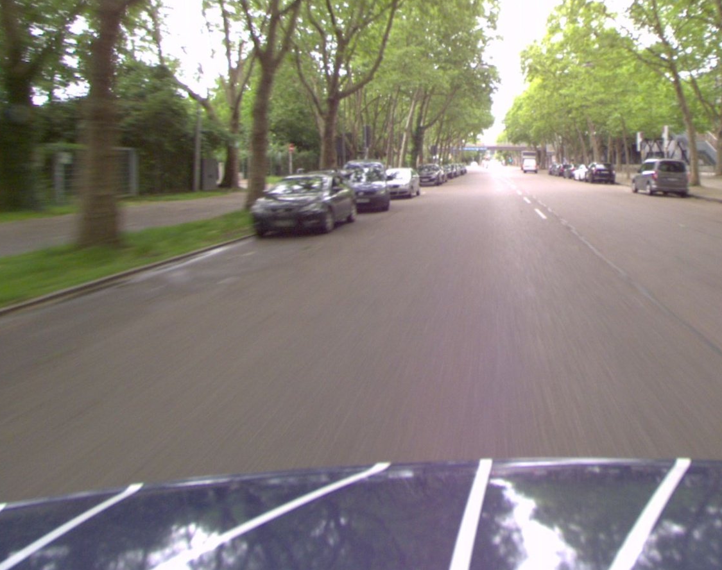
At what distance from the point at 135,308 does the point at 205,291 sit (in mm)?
865

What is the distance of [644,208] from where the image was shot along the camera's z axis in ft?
57.1

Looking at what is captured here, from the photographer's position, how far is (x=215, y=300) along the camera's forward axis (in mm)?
8361

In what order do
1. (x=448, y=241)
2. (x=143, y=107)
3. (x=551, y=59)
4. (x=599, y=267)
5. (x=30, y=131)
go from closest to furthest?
(x=599, y=267) → (x=448, y=241) → (x=30, y=131) → (x=143, y=107) → (x=551, y=59)

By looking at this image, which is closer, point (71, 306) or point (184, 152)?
point (71, 306)

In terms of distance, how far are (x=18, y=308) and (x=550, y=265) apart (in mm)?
6964

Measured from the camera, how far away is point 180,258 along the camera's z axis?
11592mm

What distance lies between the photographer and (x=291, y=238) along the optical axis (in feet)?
47.1

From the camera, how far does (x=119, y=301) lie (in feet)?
28.9

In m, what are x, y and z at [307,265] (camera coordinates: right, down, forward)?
(-0.80, -0.37, 10.61)

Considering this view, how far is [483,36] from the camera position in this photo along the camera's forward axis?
40399mm

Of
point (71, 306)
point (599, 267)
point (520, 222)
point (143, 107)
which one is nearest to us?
point (599, 267)

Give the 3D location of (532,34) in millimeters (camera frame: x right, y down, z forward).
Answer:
(17511, -25240, 54343)

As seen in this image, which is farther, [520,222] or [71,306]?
[520,222]

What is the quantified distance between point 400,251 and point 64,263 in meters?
5.56

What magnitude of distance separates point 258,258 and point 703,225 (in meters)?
9.99

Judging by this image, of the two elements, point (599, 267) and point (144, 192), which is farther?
point (144, 192)

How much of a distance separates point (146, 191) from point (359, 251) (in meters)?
18.7

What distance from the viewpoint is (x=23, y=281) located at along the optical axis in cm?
998

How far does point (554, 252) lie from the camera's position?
31.9 feet

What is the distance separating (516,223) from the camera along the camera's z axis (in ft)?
46.4

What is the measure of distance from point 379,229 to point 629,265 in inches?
317

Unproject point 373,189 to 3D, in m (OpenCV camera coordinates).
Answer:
(0.55, -3.22, 19.96)
